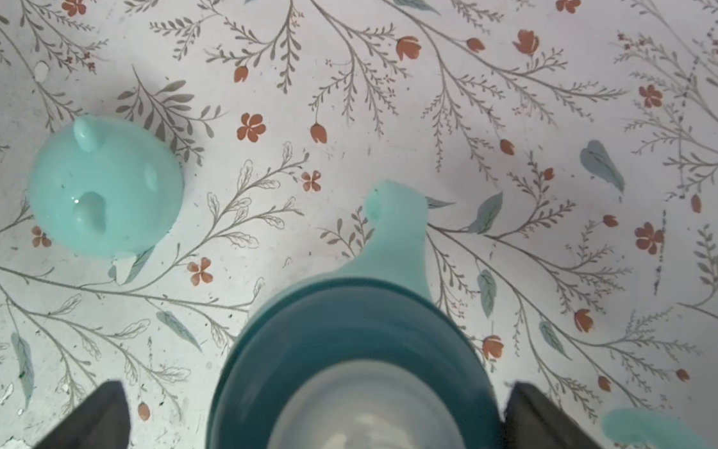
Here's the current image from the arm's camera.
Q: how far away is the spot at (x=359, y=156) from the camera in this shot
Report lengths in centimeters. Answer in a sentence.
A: From the viewpoint of this photo, the spot at (x=359, y=156) is 24.8 cm away.
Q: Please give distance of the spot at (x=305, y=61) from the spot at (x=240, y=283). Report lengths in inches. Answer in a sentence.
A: The spot at (x=305, y=61) and the spot at (x=240, y=283) are 4.9 in apart.
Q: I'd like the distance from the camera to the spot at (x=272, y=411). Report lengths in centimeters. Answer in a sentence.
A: In camera coordinates, the spot at (x=272, y=411) has a depth of 9.5 cm.
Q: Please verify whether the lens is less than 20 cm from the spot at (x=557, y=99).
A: No
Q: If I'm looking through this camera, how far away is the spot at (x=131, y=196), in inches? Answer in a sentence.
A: In camera coordinates, the spot at (x=131, y=196) has a depth of 7.5 in.
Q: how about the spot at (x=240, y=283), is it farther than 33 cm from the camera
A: No
